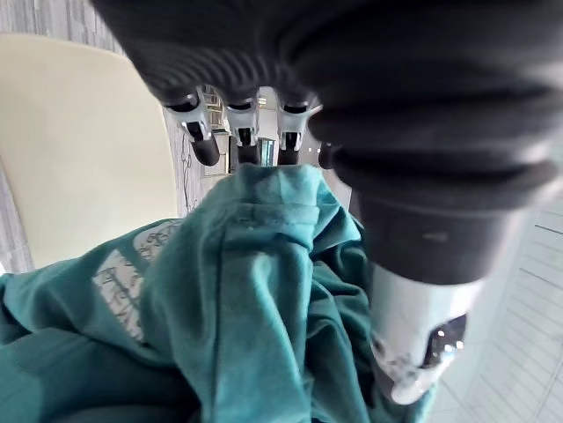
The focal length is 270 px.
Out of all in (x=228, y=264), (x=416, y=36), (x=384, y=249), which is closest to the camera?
(x=416, y=36)

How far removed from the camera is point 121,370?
86mm

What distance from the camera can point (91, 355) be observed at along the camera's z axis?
8.5cm

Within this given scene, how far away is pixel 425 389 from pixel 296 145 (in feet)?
0.413

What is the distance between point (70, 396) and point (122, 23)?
10.0cm

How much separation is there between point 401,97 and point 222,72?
0.143 feet

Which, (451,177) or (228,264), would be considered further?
(228,264)

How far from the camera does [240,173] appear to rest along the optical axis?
4.13 inches

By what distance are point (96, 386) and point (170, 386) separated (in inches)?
0.85

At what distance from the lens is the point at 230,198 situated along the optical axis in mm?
100

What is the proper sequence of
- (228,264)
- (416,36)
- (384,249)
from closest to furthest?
(416,36) < (384,249) < (228,264)

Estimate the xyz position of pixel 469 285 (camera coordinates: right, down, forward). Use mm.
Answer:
(42, 16, 61)

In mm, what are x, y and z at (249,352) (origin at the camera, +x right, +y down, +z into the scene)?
(-12, 40, 80)

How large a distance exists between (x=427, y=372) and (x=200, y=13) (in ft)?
0.329

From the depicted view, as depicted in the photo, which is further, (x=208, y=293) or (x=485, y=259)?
(x=208, y=293)

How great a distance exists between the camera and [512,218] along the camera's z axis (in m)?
0.055

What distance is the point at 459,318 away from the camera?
0.068m

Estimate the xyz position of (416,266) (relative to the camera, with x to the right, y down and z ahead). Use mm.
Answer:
(30, 11, 62)

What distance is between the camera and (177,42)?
55 mm

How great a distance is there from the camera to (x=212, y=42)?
51 mm

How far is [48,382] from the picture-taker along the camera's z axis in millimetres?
75

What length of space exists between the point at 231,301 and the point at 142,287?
3.3 centimetres
